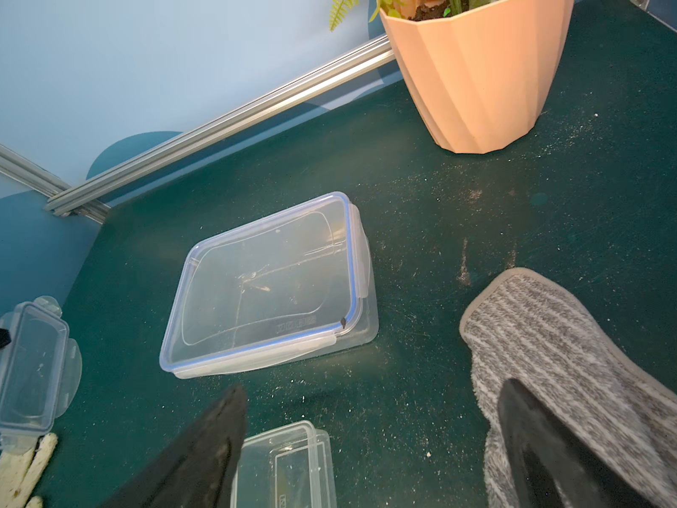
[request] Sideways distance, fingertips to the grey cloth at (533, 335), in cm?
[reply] right 14.7 cm
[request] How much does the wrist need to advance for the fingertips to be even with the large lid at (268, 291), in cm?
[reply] 27.4 cm
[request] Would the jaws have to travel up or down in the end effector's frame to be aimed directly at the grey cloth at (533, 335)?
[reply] down
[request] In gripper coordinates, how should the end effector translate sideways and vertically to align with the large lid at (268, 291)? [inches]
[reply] left 5.6 in, down 6.3 in
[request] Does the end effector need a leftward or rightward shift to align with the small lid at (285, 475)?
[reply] left
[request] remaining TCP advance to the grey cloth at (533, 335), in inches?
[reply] 5.0 in
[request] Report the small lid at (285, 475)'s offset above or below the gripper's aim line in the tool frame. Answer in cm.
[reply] down 24.3 cm
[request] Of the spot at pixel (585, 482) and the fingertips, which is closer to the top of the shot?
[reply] the fingertips
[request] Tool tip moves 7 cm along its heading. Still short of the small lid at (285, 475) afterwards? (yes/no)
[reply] yes
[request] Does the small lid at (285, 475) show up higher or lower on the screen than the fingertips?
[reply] lower
